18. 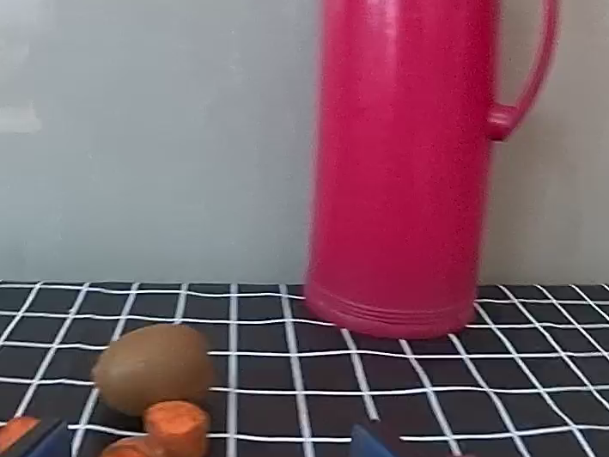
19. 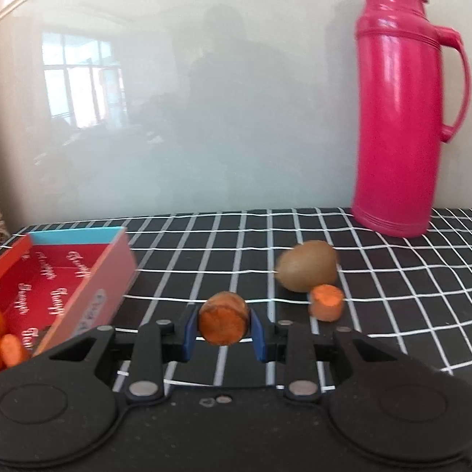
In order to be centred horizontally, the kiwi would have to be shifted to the left.
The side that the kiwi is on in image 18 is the left.
